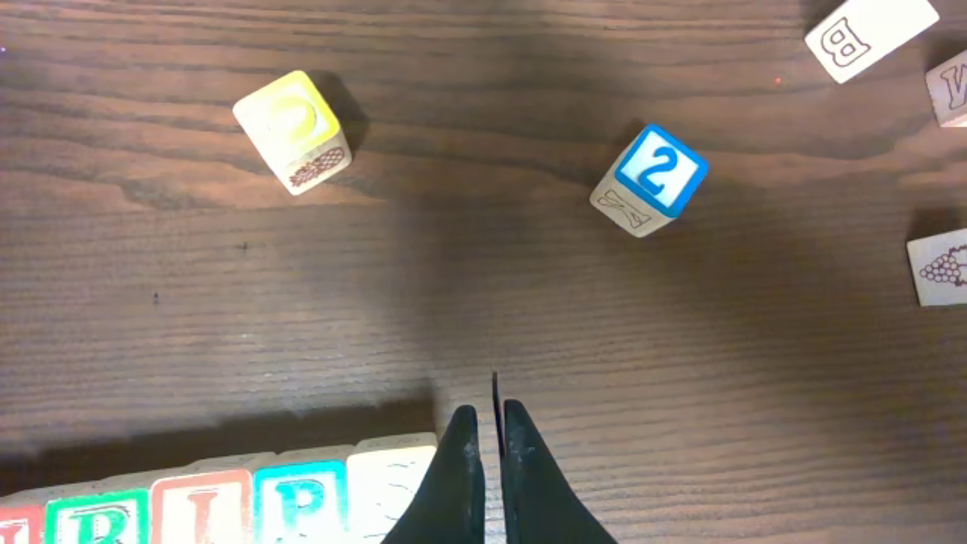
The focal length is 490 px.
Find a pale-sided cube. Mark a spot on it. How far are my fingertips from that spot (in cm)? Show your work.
Where the fingertips would meet: at (477, 449), depth ≈ 9.5 cm
Pale-sided cube: at (283, 114), depth ≈ 17.7 cm
Forward = object depth - fingertip depth = 17.7 - 9.5 = 8.2 cm
Right of the fingertips ≈ -7.1 cm
Down from the fingertips ≈ -9.1 cm
Straight-line distance = sqrt(forward^2 + right^2 + down^2) = sqrt(8.2^2 + (-7.1)^2 + (-9.1)^2) = 14.2 cm
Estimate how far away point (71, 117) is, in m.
0.200
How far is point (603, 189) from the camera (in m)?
0.200
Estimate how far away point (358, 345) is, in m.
0.195
